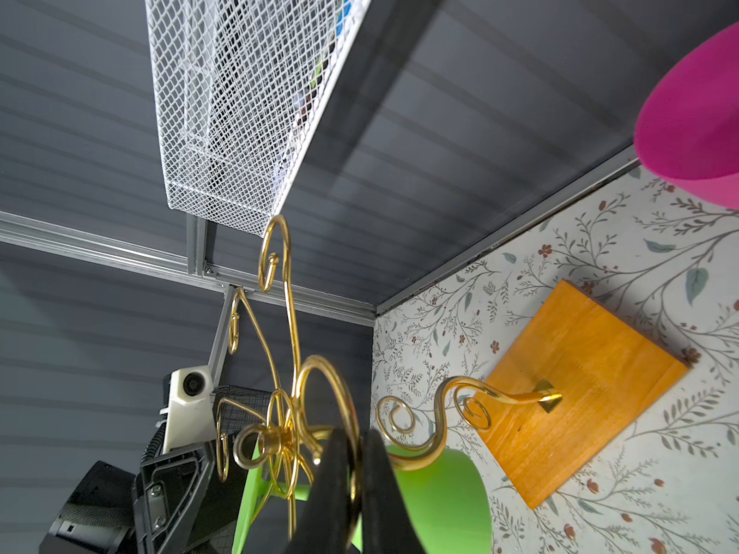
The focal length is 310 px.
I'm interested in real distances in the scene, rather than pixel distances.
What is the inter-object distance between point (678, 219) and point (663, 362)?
0.438ft

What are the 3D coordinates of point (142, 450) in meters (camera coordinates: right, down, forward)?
(-0.435, 0.310, 0.580)

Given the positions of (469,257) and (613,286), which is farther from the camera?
(469,257)

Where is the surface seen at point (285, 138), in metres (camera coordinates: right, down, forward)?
(-0.072, -0.111, 0.259)

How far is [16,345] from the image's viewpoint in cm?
54.3

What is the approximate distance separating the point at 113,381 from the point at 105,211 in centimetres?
31.0

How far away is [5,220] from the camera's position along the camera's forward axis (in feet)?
1.883

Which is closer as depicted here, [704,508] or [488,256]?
[704,508]

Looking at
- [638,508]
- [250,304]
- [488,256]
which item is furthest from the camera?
[250,304]

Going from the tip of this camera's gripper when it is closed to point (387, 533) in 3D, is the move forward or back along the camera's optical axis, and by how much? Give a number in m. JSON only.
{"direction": "back", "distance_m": 0.037}

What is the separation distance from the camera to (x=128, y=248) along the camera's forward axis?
25.81 inches

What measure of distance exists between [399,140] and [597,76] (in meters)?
0.208

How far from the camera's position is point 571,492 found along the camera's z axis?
1.121ft

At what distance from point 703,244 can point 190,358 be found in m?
0.813

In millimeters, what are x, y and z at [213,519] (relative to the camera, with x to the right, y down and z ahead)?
(-128, 185, 251)

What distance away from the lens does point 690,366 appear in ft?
0.928

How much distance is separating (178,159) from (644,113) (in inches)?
13.45

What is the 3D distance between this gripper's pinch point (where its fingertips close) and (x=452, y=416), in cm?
47.7

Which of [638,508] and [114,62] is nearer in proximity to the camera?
[638,508]

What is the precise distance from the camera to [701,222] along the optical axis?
29.8 cm

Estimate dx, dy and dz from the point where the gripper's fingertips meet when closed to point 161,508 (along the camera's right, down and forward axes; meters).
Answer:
(-0.150, 0.114, 0.134)

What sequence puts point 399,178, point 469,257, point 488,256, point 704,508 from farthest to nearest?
point 469,257 > point 488,256 > point 399,178 > point 704,508

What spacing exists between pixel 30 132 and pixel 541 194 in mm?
725

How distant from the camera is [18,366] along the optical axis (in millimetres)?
535

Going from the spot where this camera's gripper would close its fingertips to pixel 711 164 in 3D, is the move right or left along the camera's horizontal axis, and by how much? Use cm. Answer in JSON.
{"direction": "right", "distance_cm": 22.5}

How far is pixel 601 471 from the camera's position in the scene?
322 millimetres

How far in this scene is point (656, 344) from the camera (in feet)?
1.008
